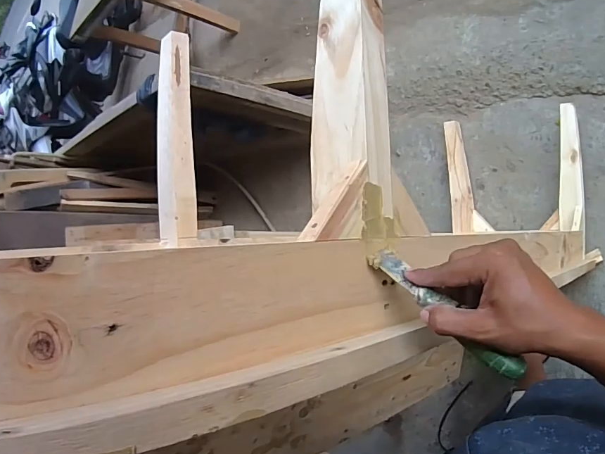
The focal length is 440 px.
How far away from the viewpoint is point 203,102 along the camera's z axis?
115.9 centimetres

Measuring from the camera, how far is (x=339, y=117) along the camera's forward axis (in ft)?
1.297

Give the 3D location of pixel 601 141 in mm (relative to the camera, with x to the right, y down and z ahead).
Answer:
(853, -263, 1035)

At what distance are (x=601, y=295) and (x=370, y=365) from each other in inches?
42.88

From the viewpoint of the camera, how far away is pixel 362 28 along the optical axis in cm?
37.7

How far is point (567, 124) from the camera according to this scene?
1.024 metres

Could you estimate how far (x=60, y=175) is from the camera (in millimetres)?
1851

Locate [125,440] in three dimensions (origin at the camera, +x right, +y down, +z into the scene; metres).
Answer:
(-0.091, 0.104, 0.188)

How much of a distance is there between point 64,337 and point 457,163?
1.290 metres

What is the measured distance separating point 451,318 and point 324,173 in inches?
7.19

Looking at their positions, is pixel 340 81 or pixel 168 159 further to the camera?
pixel 168 159

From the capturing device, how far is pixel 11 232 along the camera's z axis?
64.68 inches

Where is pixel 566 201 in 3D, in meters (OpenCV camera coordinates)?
(0.717, -0.079, 1.041)

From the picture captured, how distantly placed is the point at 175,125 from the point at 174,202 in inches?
4.69

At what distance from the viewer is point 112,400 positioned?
20.8 centimetres

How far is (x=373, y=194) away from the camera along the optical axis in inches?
14.68

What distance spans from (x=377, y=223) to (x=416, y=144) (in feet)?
3.768

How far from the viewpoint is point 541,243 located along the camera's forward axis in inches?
27.87

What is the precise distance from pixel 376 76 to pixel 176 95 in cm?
38.5
